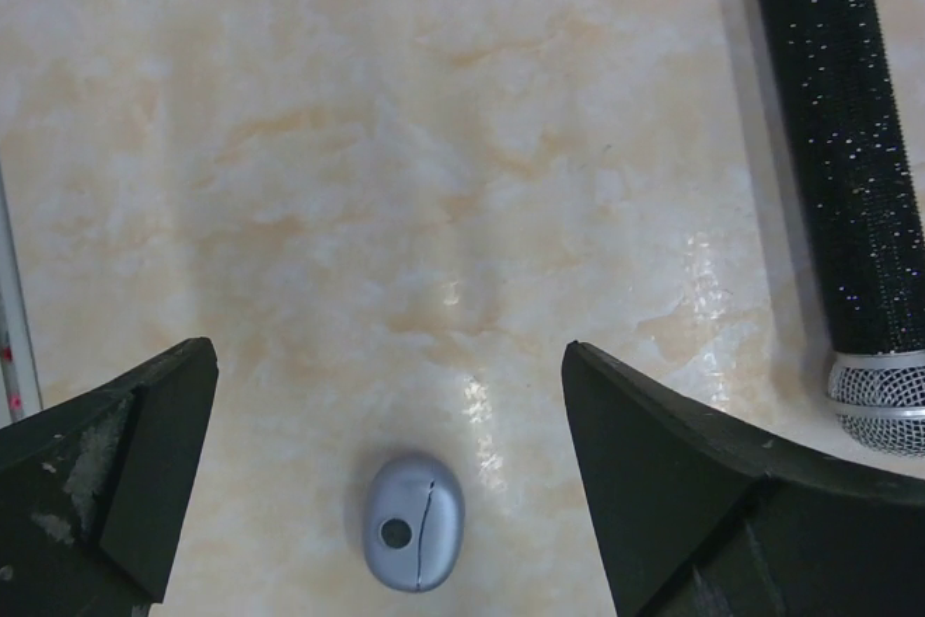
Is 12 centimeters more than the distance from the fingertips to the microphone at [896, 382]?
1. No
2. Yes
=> 1
